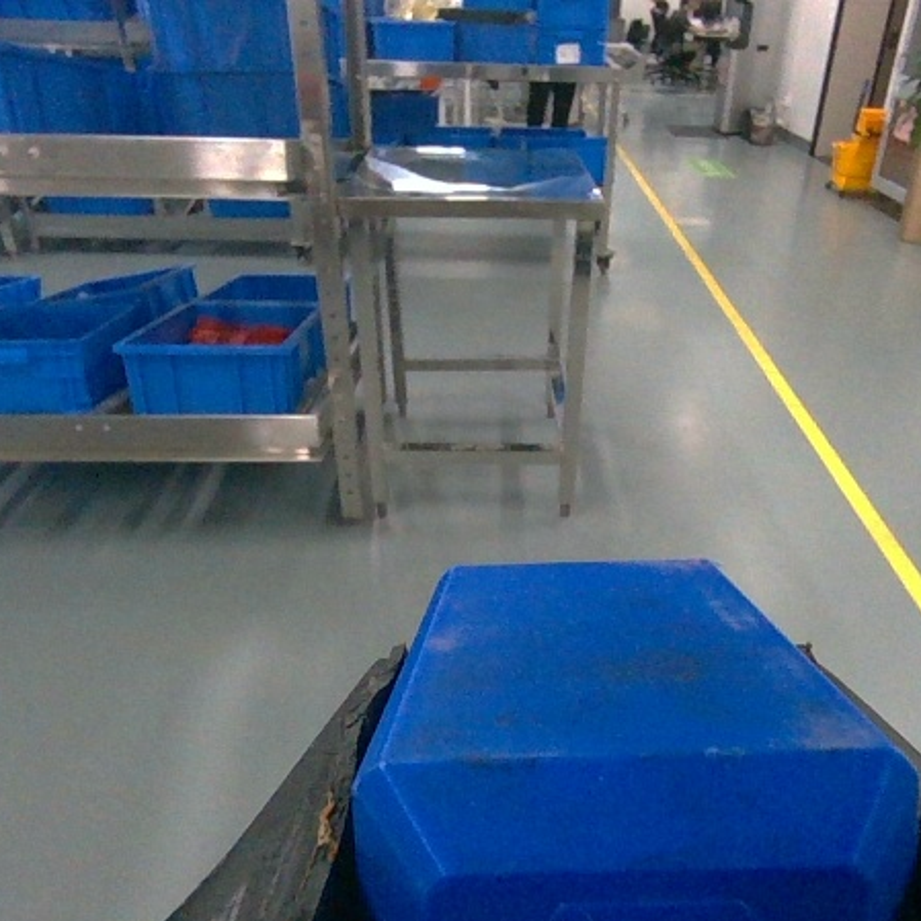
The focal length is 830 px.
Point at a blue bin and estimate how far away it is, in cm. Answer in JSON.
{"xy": [175, 378], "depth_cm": 171.7}
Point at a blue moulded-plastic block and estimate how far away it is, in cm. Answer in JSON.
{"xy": [618, 788], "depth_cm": 6.4}
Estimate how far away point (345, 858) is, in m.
0.066
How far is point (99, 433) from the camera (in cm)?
175.0
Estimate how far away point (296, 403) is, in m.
1.832
